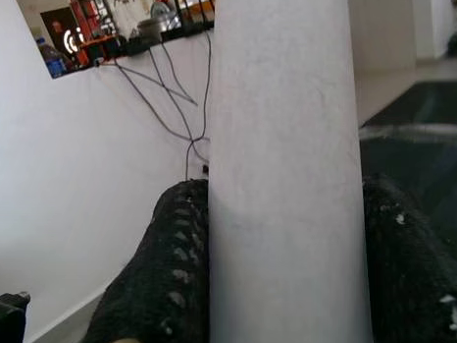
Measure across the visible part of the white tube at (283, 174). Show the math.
Real span ~ 3.1 cm
Opposite edges: (210, 174), (360, 174)
Apparent span = 360 - 210 = 150 px
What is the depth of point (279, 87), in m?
0.08
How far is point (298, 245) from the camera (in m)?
0.07
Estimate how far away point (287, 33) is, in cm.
8.0
